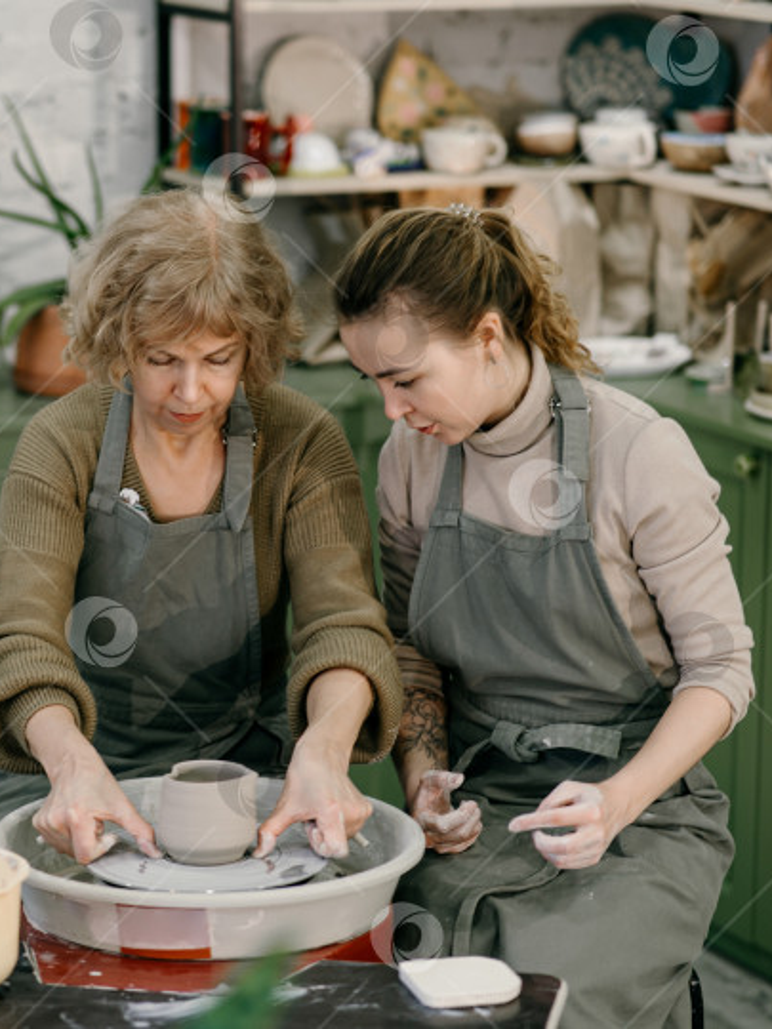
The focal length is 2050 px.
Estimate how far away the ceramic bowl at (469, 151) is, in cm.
378.9
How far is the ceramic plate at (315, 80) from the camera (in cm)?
385.4
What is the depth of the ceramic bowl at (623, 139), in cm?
386.3
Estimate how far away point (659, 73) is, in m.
4.023
